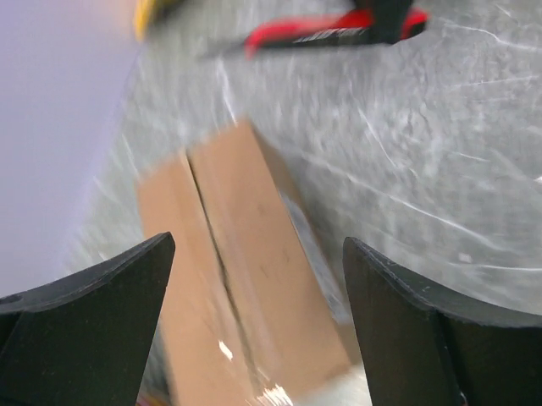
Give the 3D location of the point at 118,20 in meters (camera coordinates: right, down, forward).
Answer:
(-0.278, -0.338, 0.601)

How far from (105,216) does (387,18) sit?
498 mm

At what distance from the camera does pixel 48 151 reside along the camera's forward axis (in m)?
0.523

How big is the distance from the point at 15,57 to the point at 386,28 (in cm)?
50.8

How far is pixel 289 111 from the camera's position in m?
0.464

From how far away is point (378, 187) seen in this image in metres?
0.382

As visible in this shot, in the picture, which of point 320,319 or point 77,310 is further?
point 320,319

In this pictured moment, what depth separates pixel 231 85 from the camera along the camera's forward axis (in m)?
0.523

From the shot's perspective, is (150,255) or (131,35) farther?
(131,35)

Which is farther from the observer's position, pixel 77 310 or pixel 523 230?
pixel 523 230

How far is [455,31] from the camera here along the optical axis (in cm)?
40.1

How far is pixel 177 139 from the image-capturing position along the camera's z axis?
0.535 metres

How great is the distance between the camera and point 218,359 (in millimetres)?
287

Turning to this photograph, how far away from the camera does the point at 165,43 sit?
2.051 feet

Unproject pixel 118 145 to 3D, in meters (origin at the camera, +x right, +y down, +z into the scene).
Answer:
(-0.271, -0.106, 0.590)

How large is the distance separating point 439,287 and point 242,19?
0.586 m

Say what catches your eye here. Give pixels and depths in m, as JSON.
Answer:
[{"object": "box", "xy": [246, 278], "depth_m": 0.301}]

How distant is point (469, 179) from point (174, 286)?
0.324 meters
